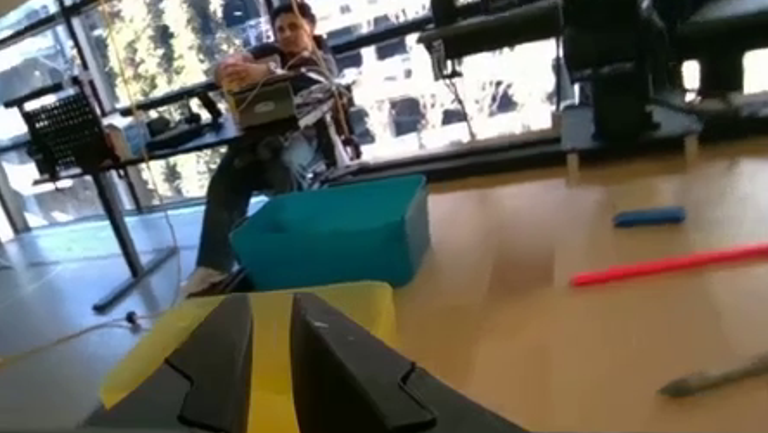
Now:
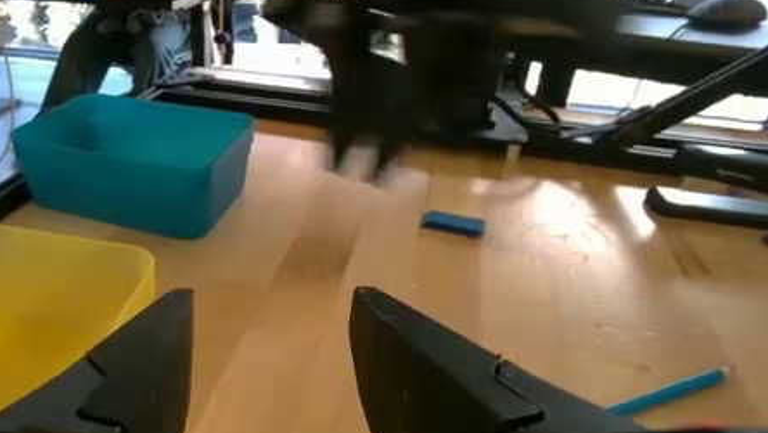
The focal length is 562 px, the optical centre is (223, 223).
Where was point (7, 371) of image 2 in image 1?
hidden
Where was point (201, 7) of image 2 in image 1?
[324, 120]
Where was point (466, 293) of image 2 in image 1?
[686, 268]
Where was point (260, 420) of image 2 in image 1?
[520, 399]
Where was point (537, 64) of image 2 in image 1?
[691, 62]
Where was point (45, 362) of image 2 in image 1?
hidden
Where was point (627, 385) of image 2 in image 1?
out of view
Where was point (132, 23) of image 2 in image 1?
[262, 152]
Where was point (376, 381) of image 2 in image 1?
on the gripper
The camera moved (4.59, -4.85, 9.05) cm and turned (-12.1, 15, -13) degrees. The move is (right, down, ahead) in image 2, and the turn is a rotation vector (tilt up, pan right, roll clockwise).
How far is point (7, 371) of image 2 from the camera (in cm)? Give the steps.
In image 1: hidden, so can't triangulate
Estimated depth ≈ 33.2 cm
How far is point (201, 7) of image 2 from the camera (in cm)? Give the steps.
In image 1: (324, 120)
Lens distortion: small
With the camera's turn undone = (324, 120) rotated by (12.1, -15, 13) degrees = (213, 4)
Shift in x = 213 - 201 = 12 px
Pixels from centre = 213 - 223 = -10 px
Depth = (focal length * move right - pixels from centre * move ahead) / shift = (562 * 4.59 - (-10) * 9.05) / 12 = (2579.58 - (-90.5)) / 12 = 2670.08 / 12 = 222.5 cm
